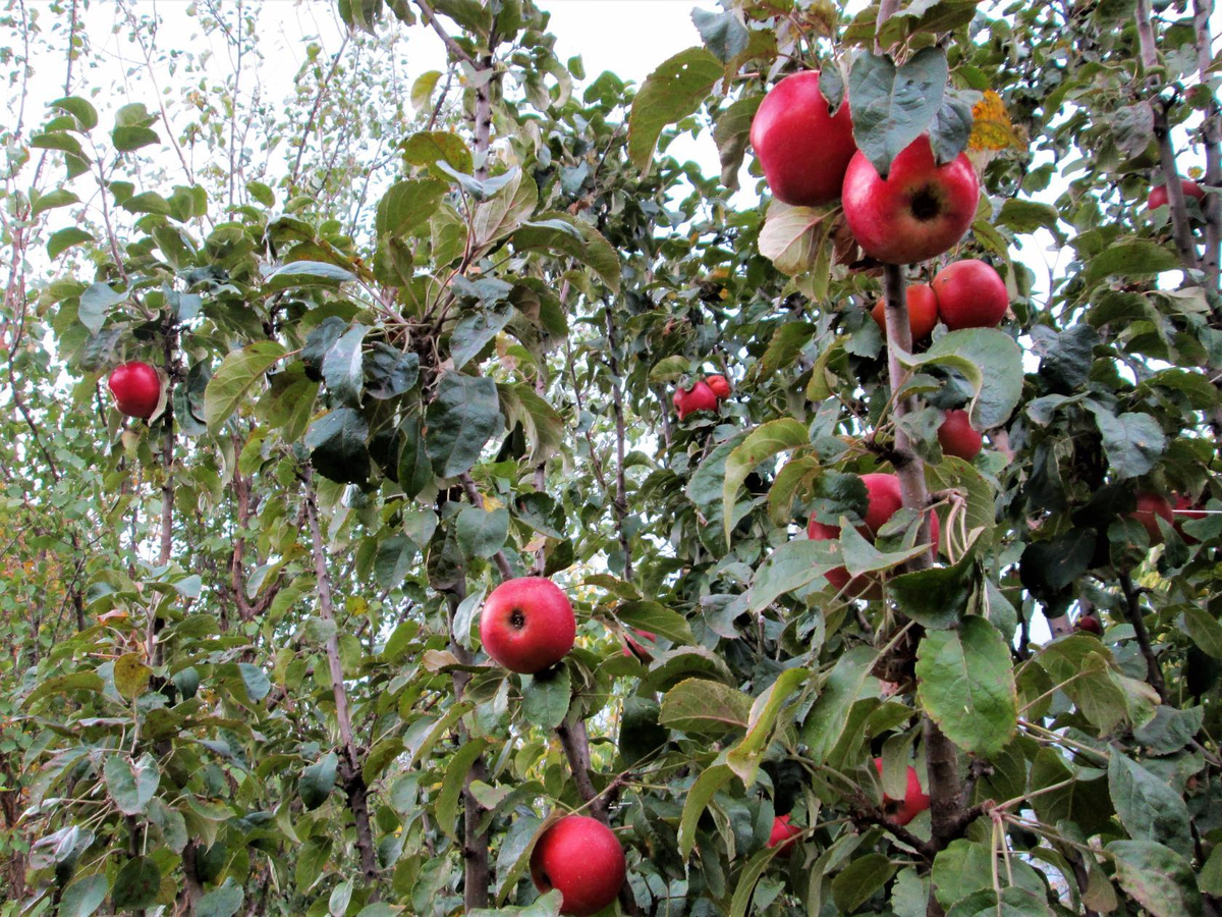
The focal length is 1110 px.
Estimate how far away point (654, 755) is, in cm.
88.3
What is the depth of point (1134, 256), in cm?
88.3
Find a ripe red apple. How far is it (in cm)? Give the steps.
Pixel: (801, 142)
Opposite edges: (792, 74), (813, 206)
Span in the image = √((813 - 792)² + (206 - 74)²) = 134 px
Actual span ≈ 7.7 cm
Distance = focal length · actual span / span in the image = 1110 · 7.7 / 134 = 63.8 cm
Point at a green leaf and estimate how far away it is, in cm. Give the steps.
Pixel: (969, 686)
Opposite edges: (952, 631), (990, 753)
Span in the image = √((990 - 952)² + (753 - 631)²) = 128 px
Actual span ≈ 6.3 cm
Distance = focal length · actual span / span in the image = 1110 · 6.3 / 128 = 54.6 cm
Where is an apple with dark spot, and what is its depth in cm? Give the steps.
Pixel: (526, 625)
Opposite edges: (511, 670), (544, 579)
Span in the image = √((544 - 511)² + (670 - 579)²) = 97 px
Actual span ≈ 7.3 cm
Distance = focal length · actual span / span in the image = 1110 · 7.3 / 97 = 83.5 cm
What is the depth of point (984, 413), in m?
0.63
